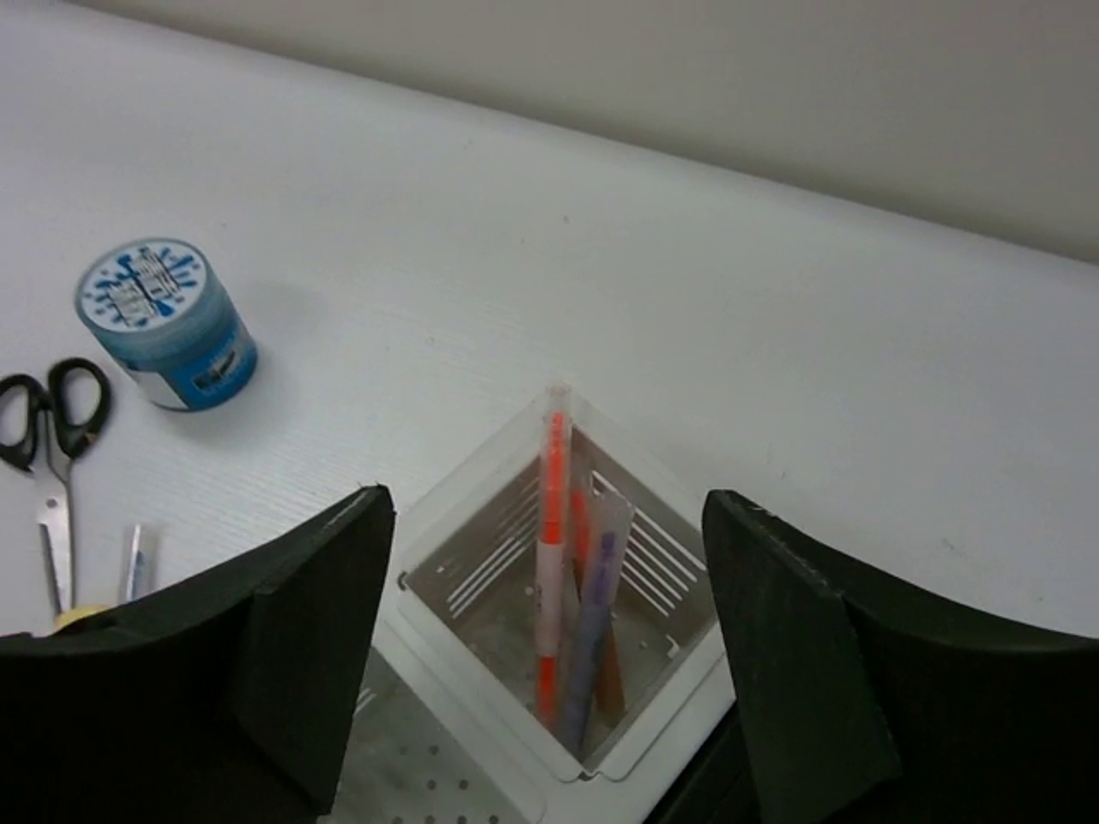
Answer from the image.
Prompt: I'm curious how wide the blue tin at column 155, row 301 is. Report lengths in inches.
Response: approx. 2.4 in

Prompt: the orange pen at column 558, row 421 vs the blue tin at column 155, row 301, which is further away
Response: the blue tin

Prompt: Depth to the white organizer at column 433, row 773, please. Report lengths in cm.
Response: approx. 26.4 cm

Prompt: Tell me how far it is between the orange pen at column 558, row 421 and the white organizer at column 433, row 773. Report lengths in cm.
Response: approx. 15.6 cm

